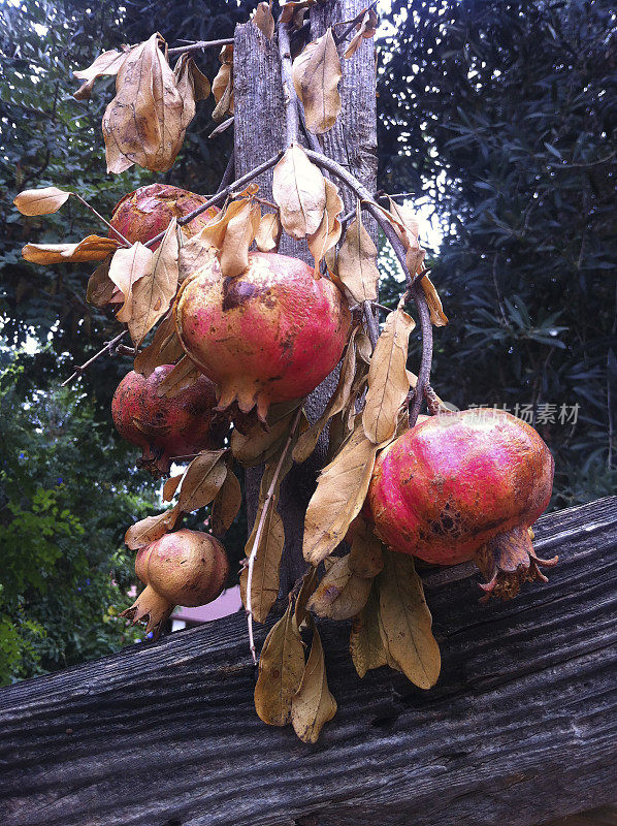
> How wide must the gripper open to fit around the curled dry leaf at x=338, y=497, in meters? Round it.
0.02
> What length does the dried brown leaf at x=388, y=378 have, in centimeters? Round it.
6
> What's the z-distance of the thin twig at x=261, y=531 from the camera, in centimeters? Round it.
54
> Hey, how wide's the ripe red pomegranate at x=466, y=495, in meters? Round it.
0.09
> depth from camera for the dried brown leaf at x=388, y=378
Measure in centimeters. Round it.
49
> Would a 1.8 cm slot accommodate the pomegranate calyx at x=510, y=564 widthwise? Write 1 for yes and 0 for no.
0
